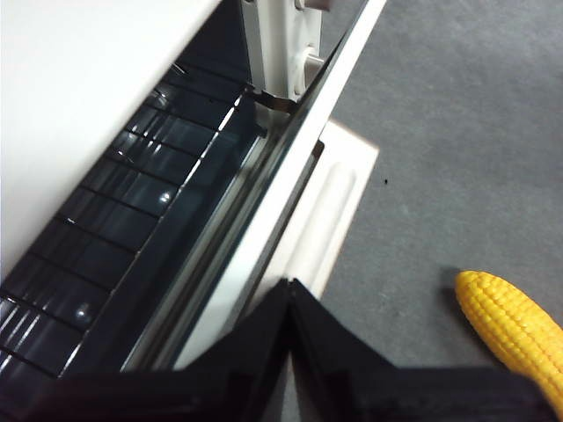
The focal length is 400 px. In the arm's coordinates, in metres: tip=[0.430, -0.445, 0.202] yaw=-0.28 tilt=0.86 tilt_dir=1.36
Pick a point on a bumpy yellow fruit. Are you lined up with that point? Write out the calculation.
Bumpy yellow fruit: at (515, 327)
Spot straight below the gripper: (311, 377)
Error right in the picture: about 0.135 m
Error up in the picture: about 0.026 m
Picture right, in the arm's axes = (cos(yaw), sin(yaw)) = (cos(-0.28), sin(-0.28)) = (0.961, -0.276)
Picture up, in the arm's axes = (-sin(yaw), cos(yaw)) = (0.276, 0.961)
Move = error right * picture right + error up * picture up = 0.135 * (0.961, -0.276) + 0.026 * (0.276, 0.961) = (0.137, -0.012) m
New position = tip + move = (0.430, -0.445) + (0.137, -0.012) = (0.567, -0.457) m
Distance to move = sqrt(0.137^2 + (-0.012)^2) = 0.138 m
Lined up (within 0.02 m)? 0.138 >= 0.02, so no
